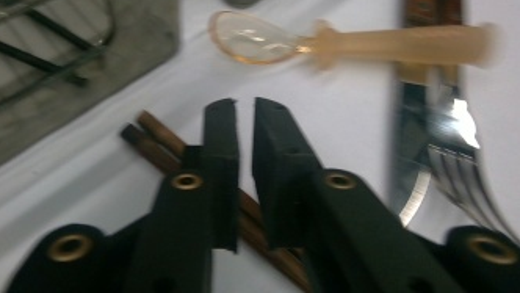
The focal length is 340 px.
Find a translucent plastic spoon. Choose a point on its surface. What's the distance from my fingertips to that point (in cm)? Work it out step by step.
Where the fingertips would meet: pixel (242, 127), depth ~ 11.4 cm
Translucent plastic spoon: pixel (257, 43), depth ~ 16.7 cm
Ahead = object depth - fingertip depth = 16.7 - 11.4 = 5.3 cm
Right of the fingertips ~ 1.2 cm
Down from the fingertips ~ -3.8 cm
Straight-line distance = sqrt(ahead**2 + right**2 + down**2) = sqrt(5.3**2 + 1.2**2 + (-3.8)**2) = 6.6 cm
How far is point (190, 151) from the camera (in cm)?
8.6
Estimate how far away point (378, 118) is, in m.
0.15
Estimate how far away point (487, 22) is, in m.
0.19
